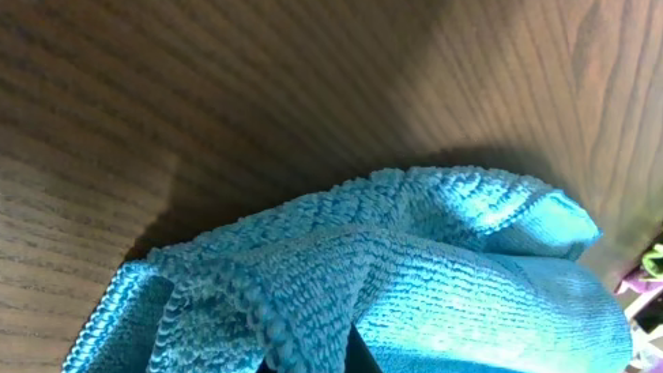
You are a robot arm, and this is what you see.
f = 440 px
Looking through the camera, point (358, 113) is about 10 centimeters away.
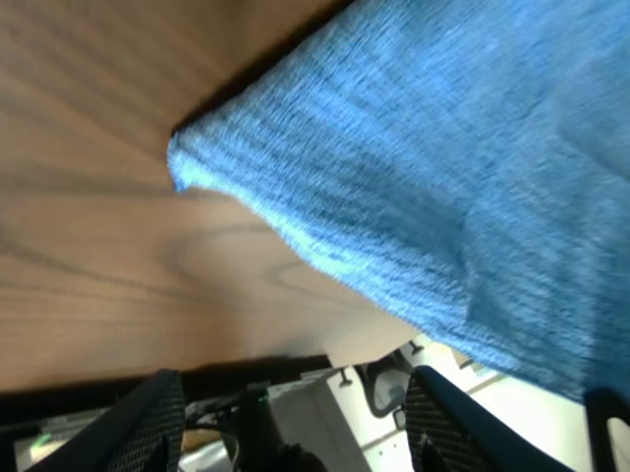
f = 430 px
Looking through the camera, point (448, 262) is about 19 centimeters away.
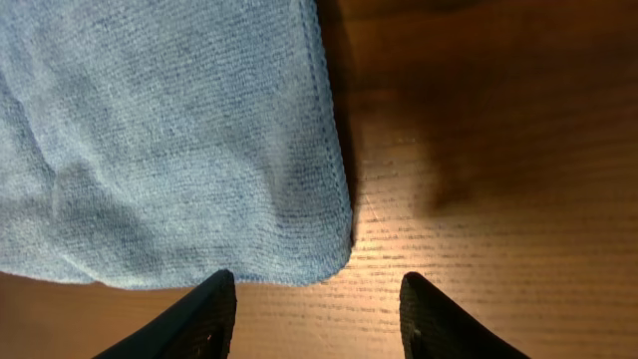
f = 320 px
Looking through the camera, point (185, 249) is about 15 centimeters away.
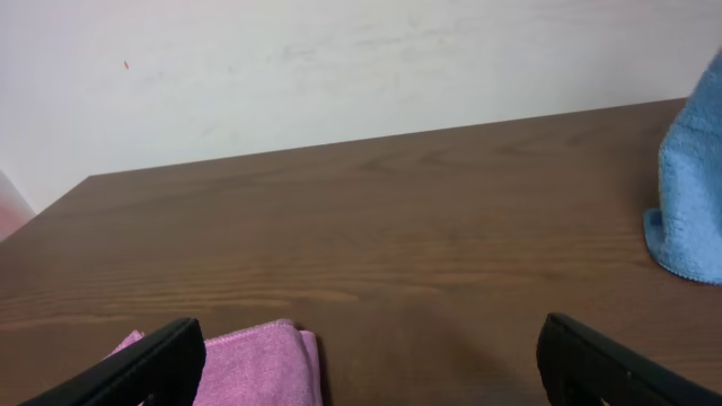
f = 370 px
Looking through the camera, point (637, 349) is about 25 centimeters away.
